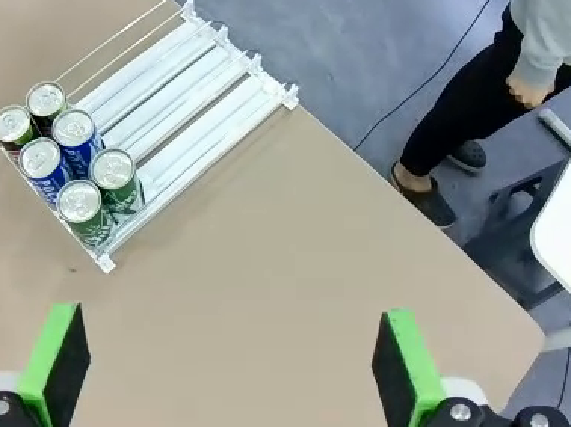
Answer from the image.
The width of the green can at pixel (82,208) is 4.8 cm.
